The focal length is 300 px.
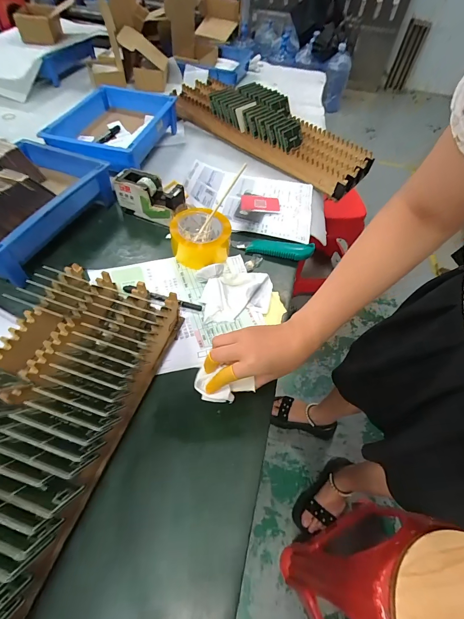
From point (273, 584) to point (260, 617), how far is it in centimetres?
8.0

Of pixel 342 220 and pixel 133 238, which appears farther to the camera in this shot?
pixel 342 220

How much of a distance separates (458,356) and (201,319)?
0.393 m

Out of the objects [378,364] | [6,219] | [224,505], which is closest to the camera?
[224,505]

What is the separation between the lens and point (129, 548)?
325 millimetres

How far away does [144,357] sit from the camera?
425mm

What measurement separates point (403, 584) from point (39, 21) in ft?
5.193

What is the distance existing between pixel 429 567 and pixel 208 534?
1.577 feet

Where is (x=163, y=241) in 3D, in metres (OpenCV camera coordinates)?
(-0.137, -0.136, 0.608)

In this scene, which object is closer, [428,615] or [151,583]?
[151,583]

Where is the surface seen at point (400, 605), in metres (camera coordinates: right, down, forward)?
(0.286, 0.503, 0.516)

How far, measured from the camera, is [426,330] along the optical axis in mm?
506

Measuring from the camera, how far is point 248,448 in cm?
39.1

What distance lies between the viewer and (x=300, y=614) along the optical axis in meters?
0.839

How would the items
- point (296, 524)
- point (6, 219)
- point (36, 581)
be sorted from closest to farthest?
point (36, 581)
point (6, 219)
point (296, 524)

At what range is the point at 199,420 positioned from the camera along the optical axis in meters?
0.403

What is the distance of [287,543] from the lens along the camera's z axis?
93.3cm

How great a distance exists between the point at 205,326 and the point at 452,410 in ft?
1.280

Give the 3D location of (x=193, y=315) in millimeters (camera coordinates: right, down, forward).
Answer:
(-63, 9, 501)

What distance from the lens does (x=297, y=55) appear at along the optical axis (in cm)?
220.4

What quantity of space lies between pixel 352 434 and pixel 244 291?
880 millimetres

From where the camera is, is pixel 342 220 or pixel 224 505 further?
pixel 342 220

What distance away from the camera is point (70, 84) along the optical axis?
886 millimetres
